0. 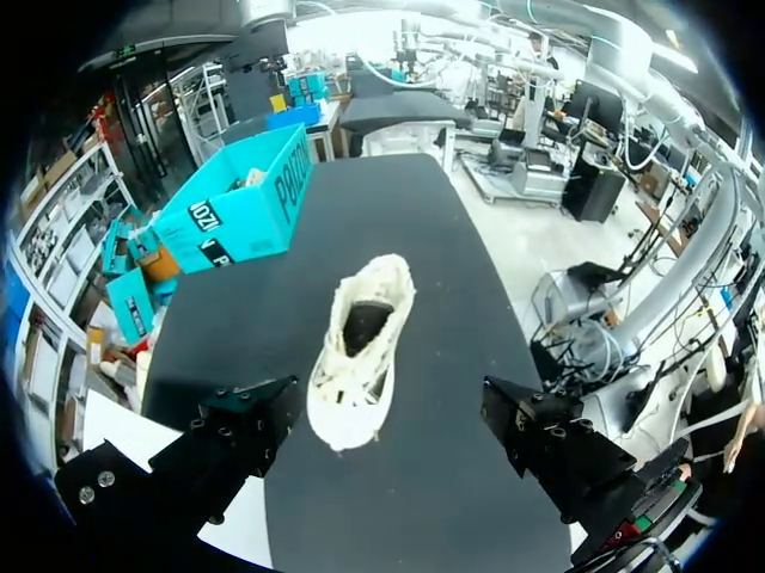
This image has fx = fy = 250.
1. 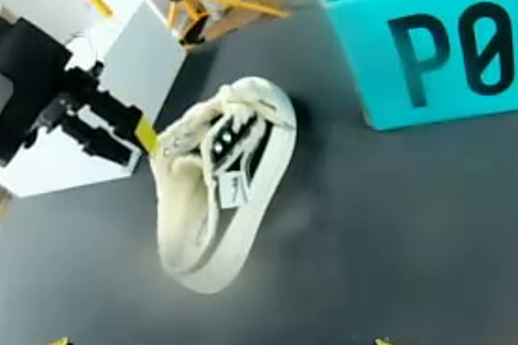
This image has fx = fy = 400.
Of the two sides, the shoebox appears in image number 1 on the right.
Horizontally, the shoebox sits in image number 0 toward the left.
